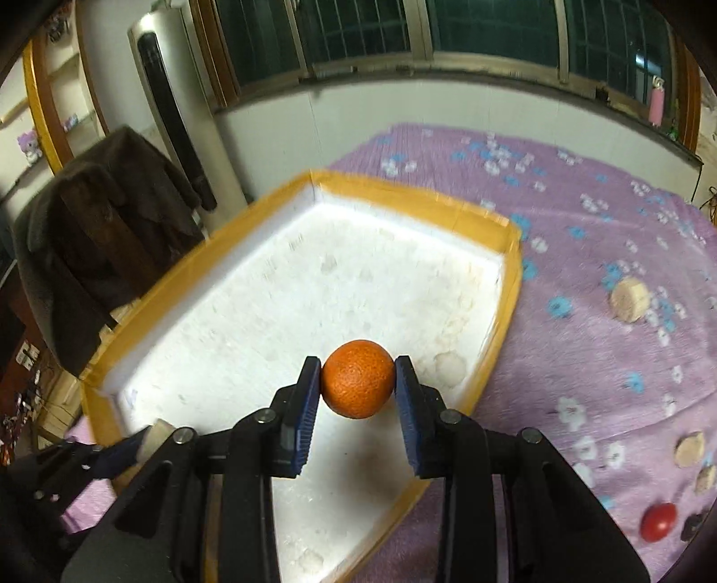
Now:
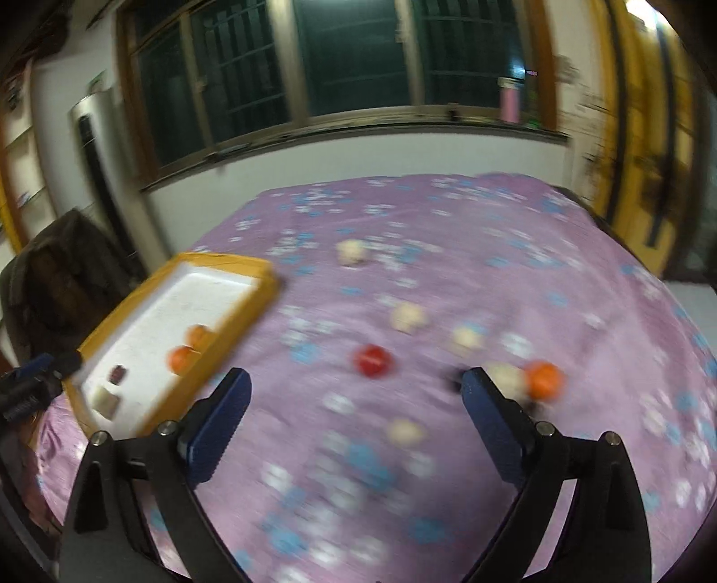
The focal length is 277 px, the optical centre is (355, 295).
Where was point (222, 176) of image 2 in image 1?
[318, 101]
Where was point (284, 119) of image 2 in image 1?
[398, 48]
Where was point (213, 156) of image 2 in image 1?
[307, 79]
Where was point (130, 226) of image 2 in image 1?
[198, 149]
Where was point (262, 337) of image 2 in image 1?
hidden
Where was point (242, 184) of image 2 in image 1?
[341, 114]
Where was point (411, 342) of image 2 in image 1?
out of view
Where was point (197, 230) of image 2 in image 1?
[279, 159]
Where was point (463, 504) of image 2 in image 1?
out of view
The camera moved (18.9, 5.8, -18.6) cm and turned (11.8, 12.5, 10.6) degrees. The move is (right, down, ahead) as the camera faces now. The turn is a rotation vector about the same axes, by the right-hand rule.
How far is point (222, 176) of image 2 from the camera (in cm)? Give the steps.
In image 1: (318, 101)
Lens distortion: too large to triangulate
Depth ≈ 137.3 cm
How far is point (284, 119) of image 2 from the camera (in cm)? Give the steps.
In image 1: (398, 48)
Lens distortion: too large to triangulate
Depth ≈ 130.2 cm
